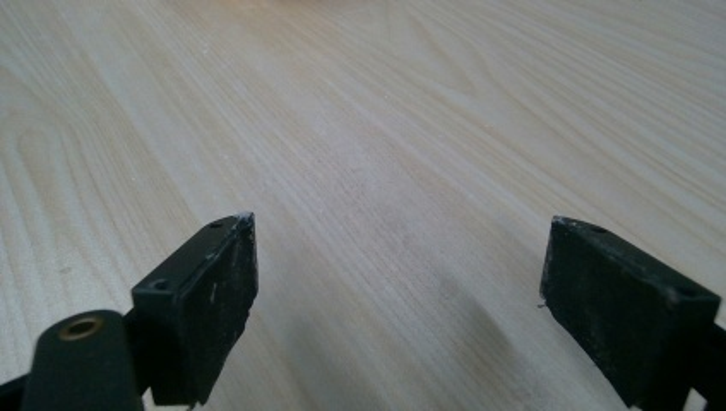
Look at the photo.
From the viewpoint of this photo, the spot at (363, 120) is 6.4 inches away.
The spot at (249, 153) appears at a camera distance of 5.9 inches.
From the look of it, the spot at (333, 288) is 4.8 inches from the camera.
The range from the camera to the spot at (502, 209) is 5.5 inches.
